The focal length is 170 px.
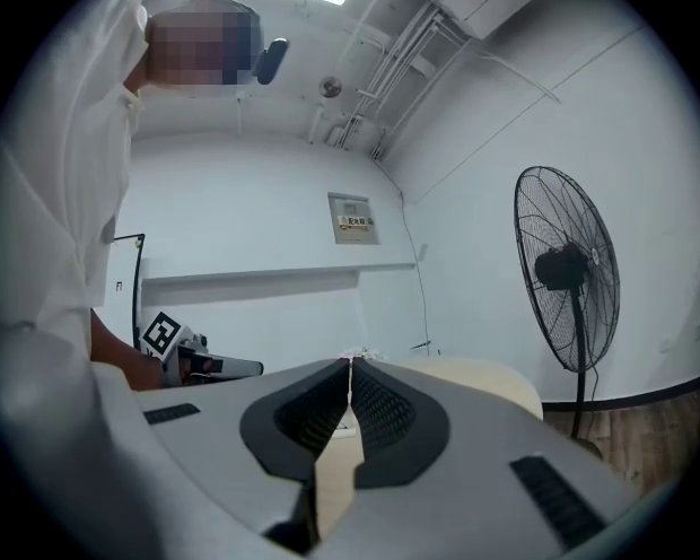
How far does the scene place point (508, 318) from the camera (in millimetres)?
1007

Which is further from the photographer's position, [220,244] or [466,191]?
[466,191]

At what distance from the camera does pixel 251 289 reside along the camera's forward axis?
117.8 centimetres

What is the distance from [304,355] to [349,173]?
1863mm

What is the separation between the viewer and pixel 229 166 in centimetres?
119.1

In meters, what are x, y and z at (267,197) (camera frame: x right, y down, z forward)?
(-0.696, -0.689, 1.263)

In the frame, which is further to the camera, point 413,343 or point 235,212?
point 413,343

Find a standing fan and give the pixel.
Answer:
(568, 271)

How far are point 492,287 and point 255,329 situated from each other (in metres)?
1.83

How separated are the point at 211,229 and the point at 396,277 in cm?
161.9

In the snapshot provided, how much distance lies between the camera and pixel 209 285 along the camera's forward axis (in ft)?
3.47

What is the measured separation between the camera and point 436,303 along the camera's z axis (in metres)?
1.63

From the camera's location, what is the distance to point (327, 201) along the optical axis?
58.77 inches

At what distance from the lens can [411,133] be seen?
5.128ft

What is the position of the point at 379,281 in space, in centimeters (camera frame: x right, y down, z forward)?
(27.1, 1.6, 153.4)

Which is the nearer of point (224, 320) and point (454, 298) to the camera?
point (224, 320)

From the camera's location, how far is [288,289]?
1293mm

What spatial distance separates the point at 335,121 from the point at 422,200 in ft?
4.38
